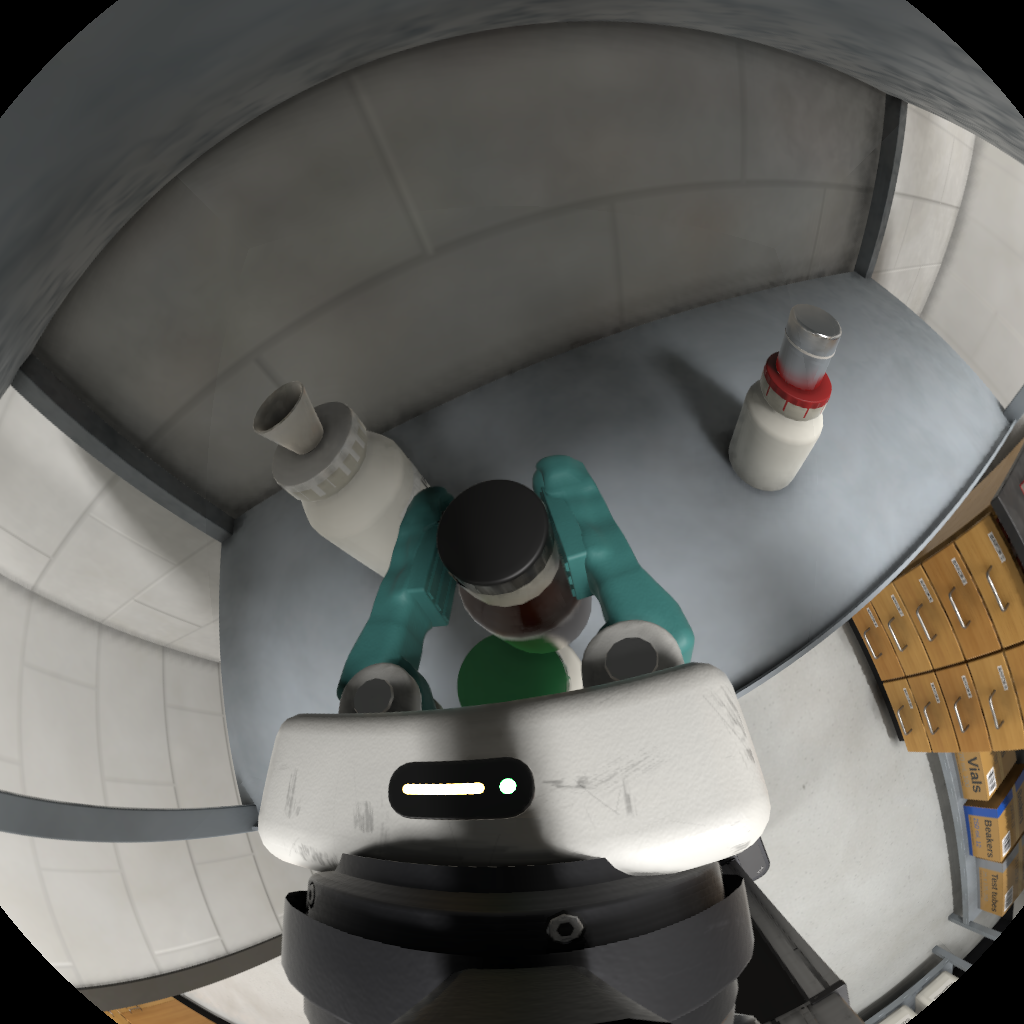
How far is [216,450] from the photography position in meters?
0.386

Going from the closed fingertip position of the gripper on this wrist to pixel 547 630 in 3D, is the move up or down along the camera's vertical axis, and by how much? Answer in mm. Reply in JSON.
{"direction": "down", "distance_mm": 40}

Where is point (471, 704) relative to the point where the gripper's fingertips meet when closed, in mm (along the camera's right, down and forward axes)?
(-16, 99, 55)

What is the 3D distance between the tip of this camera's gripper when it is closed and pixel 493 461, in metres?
0.271

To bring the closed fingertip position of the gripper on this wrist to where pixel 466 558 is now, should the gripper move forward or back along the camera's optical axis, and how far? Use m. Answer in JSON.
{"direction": "back", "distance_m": 0.027}

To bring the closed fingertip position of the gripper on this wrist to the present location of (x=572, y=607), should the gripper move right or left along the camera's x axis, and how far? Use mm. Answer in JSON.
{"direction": "right", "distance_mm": 23}

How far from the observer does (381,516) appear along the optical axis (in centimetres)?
25.9

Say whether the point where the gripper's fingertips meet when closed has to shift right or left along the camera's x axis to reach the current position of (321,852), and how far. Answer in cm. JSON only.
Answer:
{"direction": "left", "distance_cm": 2.1}

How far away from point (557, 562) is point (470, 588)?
0.025m

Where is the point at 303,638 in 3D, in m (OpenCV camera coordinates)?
(-0.213, 0.129, 0.345)

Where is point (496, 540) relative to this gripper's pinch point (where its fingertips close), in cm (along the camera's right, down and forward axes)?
(0.0, 1.0, -2.7)

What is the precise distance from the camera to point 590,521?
0.310 feet

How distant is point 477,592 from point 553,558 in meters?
0.022

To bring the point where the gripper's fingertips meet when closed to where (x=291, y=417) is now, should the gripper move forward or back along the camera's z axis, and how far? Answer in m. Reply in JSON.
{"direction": "forward", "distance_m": 0.072}

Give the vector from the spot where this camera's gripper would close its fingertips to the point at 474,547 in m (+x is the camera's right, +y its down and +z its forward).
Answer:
(-0.005, 0.012, -0.026)

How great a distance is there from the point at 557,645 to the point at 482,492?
0.074 metres

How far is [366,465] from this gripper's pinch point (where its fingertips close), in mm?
157

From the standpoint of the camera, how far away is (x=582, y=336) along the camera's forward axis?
459 millimetres

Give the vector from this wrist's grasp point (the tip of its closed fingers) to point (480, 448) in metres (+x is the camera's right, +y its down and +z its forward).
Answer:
(-0.029, -0.063, 0.278)

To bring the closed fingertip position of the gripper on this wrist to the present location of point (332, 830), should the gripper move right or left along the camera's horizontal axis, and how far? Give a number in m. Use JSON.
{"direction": "left", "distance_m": 0.020}
